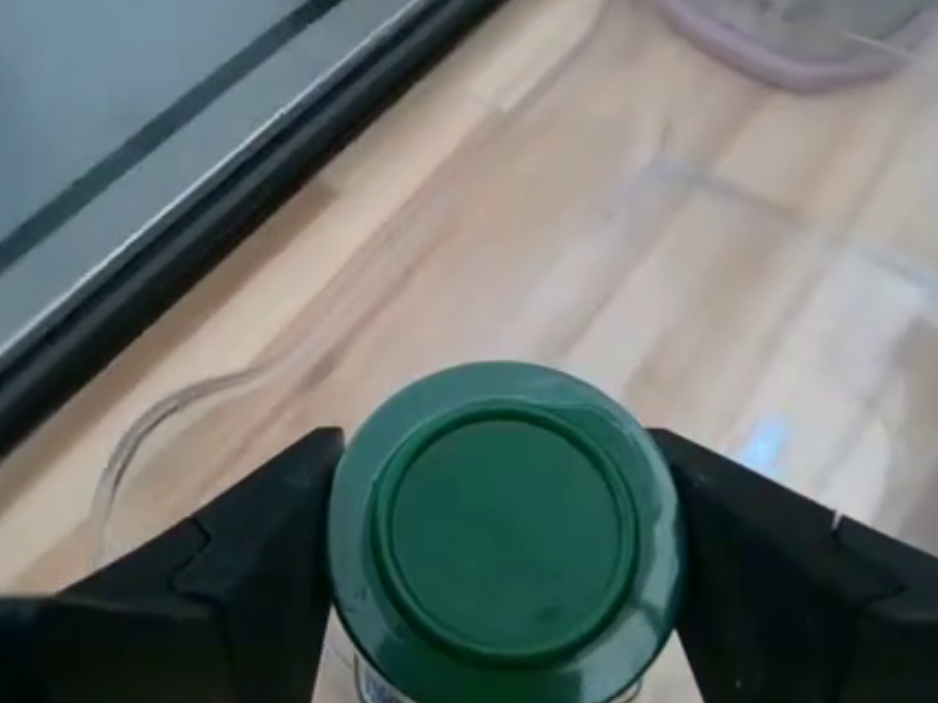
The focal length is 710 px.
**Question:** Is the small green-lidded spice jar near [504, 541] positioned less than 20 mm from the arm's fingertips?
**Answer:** No

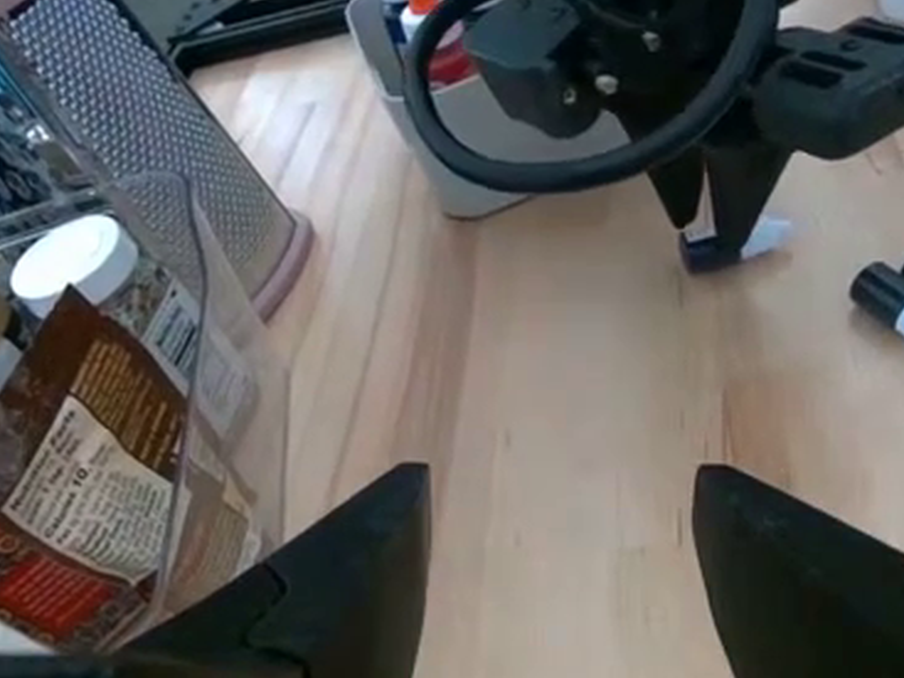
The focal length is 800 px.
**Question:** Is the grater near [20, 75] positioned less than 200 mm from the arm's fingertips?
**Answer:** No

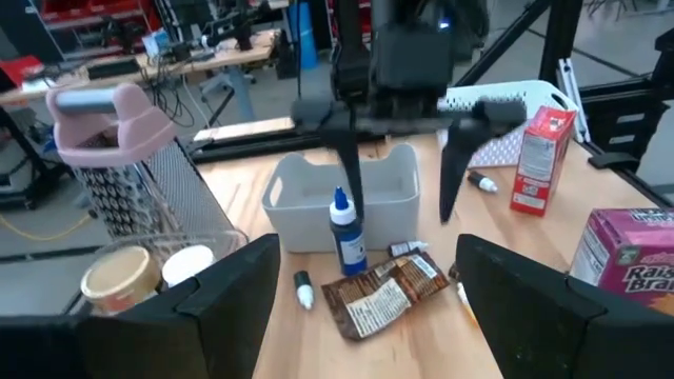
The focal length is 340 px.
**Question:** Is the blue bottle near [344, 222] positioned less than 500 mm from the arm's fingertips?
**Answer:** Yes

